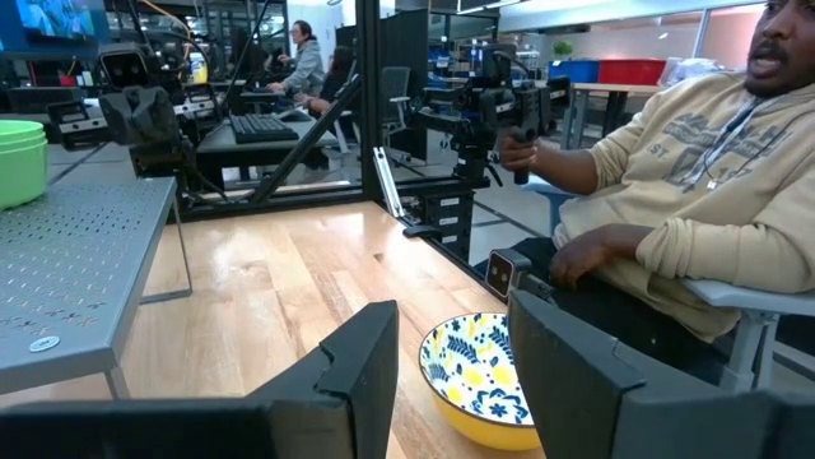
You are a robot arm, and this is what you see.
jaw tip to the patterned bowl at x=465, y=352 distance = 24.0 centimeters
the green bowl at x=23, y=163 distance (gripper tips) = 40.2 centimeters
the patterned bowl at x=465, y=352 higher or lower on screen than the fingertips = lower
